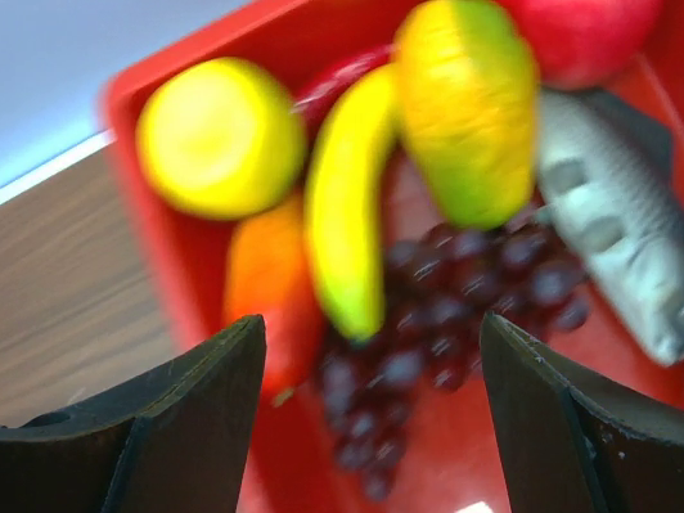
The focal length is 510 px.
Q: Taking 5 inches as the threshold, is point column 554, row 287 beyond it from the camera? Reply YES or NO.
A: YES
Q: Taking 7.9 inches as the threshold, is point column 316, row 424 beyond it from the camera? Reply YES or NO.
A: YES
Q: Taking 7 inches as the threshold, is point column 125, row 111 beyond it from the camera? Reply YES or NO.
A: YES
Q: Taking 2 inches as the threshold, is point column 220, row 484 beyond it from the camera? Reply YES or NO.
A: YES
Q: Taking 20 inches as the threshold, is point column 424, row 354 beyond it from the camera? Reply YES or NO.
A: NO
